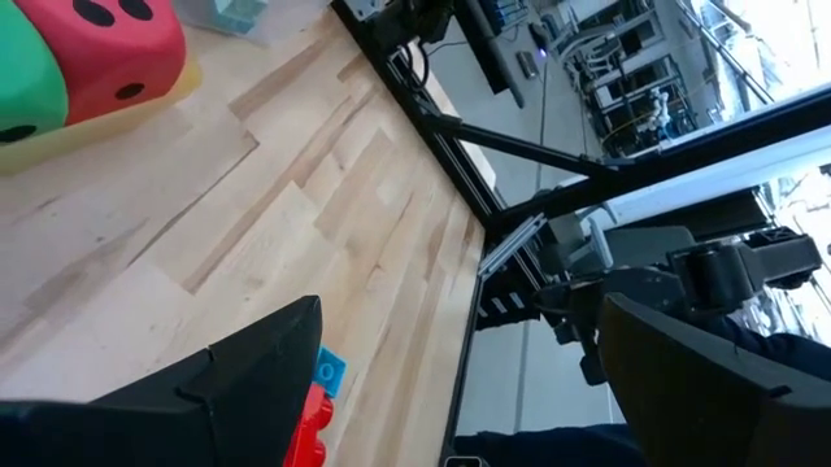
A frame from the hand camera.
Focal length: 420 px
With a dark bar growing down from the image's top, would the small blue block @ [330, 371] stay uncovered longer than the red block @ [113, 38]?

yes

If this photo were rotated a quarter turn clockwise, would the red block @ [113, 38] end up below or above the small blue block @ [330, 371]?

above

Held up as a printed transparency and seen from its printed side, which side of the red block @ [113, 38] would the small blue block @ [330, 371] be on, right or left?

right

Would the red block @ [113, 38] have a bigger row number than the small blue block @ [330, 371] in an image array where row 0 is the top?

no

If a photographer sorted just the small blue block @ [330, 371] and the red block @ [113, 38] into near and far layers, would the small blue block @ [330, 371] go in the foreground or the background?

the background

